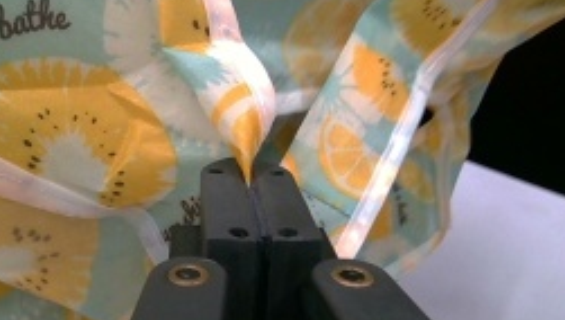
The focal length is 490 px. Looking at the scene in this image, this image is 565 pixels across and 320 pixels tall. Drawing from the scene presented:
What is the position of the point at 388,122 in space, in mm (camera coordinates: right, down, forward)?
(32, -11, 162)

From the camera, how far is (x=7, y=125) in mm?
104

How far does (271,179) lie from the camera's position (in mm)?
106

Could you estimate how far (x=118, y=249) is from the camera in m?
0.133

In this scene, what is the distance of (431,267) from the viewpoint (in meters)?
0.325

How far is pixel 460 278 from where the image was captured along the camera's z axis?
31.8 cm

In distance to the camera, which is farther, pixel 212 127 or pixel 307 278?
pixel 212 127

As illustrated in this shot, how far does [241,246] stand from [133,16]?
6.5 centimetres

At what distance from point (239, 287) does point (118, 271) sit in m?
0.070

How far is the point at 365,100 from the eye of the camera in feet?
0.534

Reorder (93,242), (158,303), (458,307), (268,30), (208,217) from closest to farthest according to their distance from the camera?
(158,303)
(208,217)
(93,242)
(268,30)
(458,307)

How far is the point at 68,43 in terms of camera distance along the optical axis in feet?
0.350

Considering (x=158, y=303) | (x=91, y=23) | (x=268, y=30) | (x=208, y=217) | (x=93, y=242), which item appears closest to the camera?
(x=158, y=303)

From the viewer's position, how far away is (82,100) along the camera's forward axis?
114 millimetres

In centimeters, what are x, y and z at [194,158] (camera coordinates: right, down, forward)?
(-2.3, 0.0, 12.6)

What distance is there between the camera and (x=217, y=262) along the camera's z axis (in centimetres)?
8.0

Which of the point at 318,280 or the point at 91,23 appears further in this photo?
the point at 91,23

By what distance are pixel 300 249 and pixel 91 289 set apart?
84 mm

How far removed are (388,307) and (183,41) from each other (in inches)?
3.25

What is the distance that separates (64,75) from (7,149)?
0.022 meters

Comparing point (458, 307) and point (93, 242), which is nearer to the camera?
point (93, 242)

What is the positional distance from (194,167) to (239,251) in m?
0.052

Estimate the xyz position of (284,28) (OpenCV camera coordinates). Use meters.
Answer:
(0.000, -0.041, 0.160)
